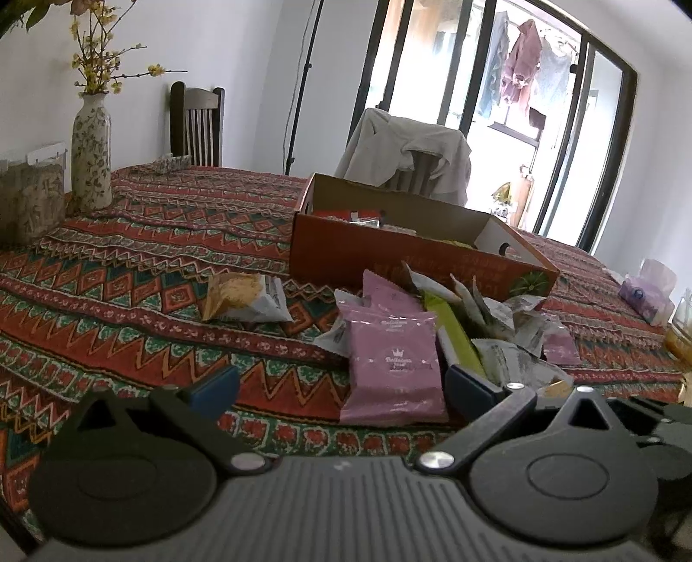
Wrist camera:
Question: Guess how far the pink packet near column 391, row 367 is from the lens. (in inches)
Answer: 8

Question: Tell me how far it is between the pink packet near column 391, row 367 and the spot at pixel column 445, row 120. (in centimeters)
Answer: 220

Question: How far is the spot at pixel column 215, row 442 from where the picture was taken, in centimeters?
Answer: 6

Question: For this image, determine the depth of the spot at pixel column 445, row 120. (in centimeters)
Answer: 193

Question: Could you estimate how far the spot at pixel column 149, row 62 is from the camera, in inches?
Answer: 22

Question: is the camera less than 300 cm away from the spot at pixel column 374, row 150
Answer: Yep.

